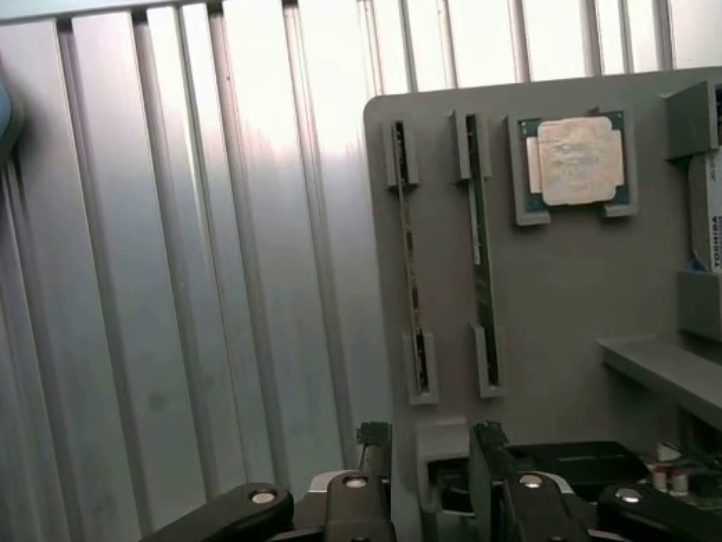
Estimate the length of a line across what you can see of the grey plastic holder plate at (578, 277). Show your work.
Real size: about 16.5 cm
Opposite edges: (382, 295), (684, 266)
Apparent size = sqrt((684 - 382)^2 + (295 - 266)^2) = 303 px
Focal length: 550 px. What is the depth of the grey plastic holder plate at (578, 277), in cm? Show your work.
Depth = focal length * real size / apparent size = 550 * 16.5 / 303 = 30.0 cm
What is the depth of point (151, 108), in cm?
29.5
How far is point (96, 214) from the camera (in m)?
0.30
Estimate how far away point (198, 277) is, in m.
0.30
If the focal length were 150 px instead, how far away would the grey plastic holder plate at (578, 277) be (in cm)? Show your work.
Depth = focal length * real size / apparent size = 150 * 16.5 / 303 = 8.2 cm
